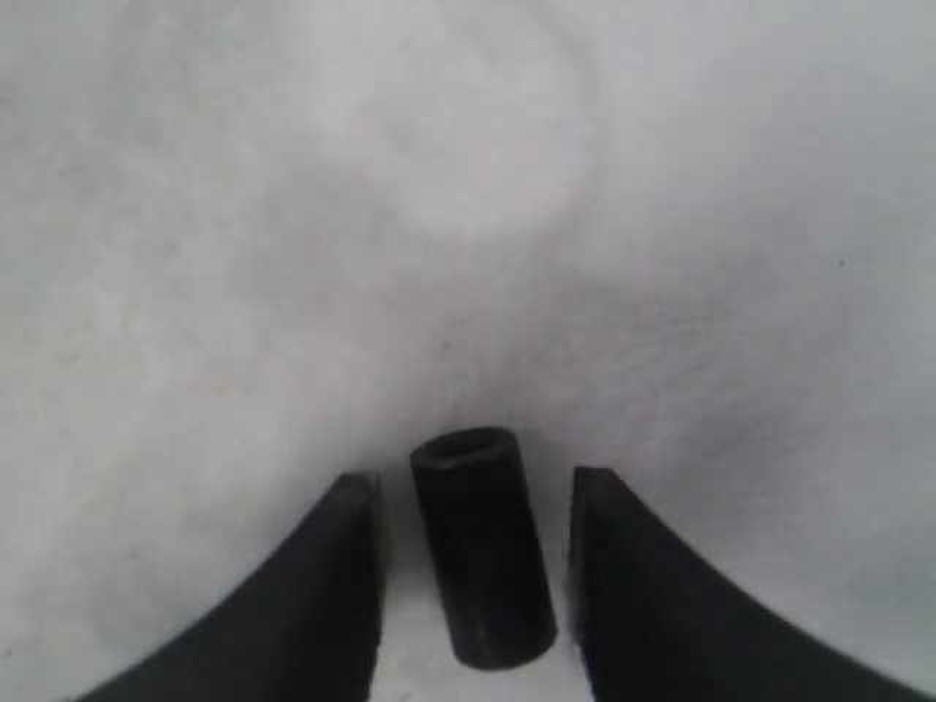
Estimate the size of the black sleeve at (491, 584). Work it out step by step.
Actual size ≈ 3.9 cm
Endpoints: (459, 430), (509, 669)
Apparent size = √((509 − 459)² + (669 − 430)²) = 244 px
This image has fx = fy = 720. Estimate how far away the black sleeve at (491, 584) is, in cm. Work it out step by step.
Distance = focal length × actual size / apparent size = 720 × 3.9 / 244 = 11.5 cm
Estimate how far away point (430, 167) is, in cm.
12.1
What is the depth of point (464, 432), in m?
0.126
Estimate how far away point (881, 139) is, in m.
0.140
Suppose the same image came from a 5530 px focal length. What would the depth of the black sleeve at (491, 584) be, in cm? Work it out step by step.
Distance = focal length × actual size / apparent size = 5530 × 3.9 / 244 = 88.4 cm
